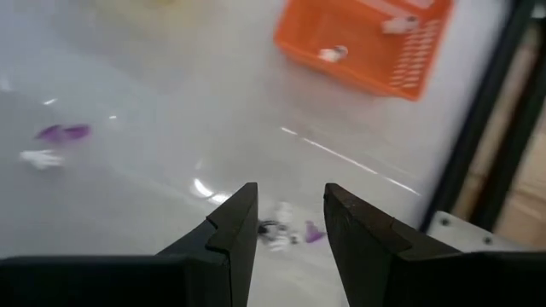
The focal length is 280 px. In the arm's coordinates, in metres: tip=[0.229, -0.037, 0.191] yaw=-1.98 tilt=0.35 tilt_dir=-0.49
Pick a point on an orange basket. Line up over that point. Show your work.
Orange basket: pixel (386, 62)
Spot straight below the gripper: (276, 166)
Offset right in the picture ≈ 0.125 m
Offset up in the picture ≈ 0.119 m
Picture right, in the arm's axes = (cos(yaw), sin(yaw)) = (cos(-1.98), sin(-1.98)) = (-0.398, -0.917)
Picture up, in the arm's axes = (-sin(yaw), cos(yaw)) = (0.917, -0.398)
Move = offset right × picture right + offset up × picture up = 0.125 × (-0.398, -0.917) + 0.119 × (0.917, -0.398) = (0.059, -0.162) m
Target = tip + move = (0.229, -0.037) + (0.059, -0.162) = (0.288, -0.199) m
Length of the move = √(0.059² + (-0.162)²) = 0.172 m
Already lined up (within 0.02 m)? 0.172 ≥ 0.02, so no
